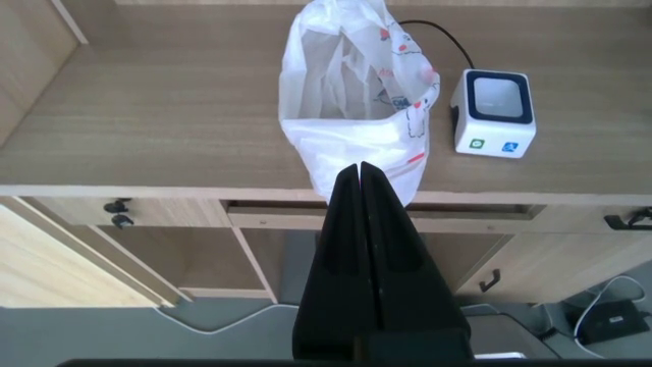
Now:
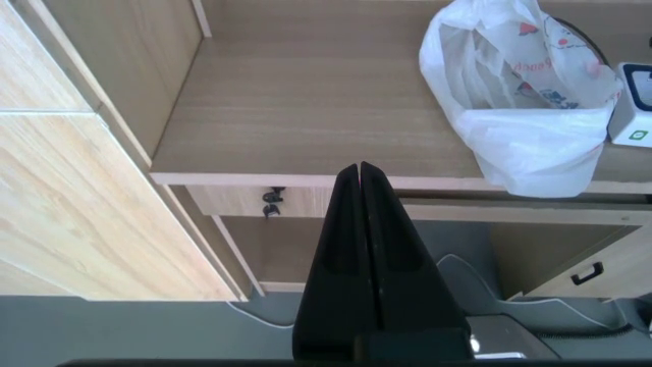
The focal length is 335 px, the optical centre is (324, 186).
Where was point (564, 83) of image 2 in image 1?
[404, 90]
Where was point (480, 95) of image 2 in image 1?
[335, 102]
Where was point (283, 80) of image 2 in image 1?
[144, 88]
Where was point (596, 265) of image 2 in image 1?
[495, 272]
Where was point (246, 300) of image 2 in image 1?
[171, 305]
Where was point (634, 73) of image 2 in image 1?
[476, 80]
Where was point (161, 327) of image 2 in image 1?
[85, 333]
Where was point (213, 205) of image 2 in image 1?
[72, 215]
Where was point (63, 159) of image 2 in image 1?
out of view
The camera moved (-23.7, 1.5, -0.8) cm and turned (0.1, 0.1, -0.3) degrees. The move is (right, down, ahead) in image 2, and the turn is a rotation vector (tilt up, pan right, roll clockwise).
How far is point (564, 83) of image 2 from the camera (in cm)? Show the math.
Match in image 1: (404, 90)
Lens distortion: small
Without the rotation = (404, 90) rotated by (-0.1, -0.1, 0.3) degrees = (404, 91)
Parallax in x = 404 - 564 = -160 px
Pixels from centre = 404 - 324 = 80 px
Depth = (focal length * move right - pixels from centre * move ahead) / parallax = (335 * (-23.7) - 80 * (-0.8)) / (-160) = (-7939.5 - (-64)) / (-160) = -7875.5 / (-160) = 49.2 cm
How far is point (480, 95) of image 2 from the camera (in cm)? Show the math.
Match in image 1: (335, 102)
Lens distortion: small
Without the rotation = (335, 102) rotated by (-0.1, -0.1, 0.3) degrees = (335, 103)
Parallax in x = 335 - 480 = -145 px
Pixels from centre = 335 - 324 = 11 px
Depth = (focal length * move right - pixels from centre * move ahead) / parallax = (335 * (-23.7) - 11 * (-0.8)) / (-145) = (-7939.5 - (-8.8)) / (-145) = -7930.7 / (-145) = 54.7 cm
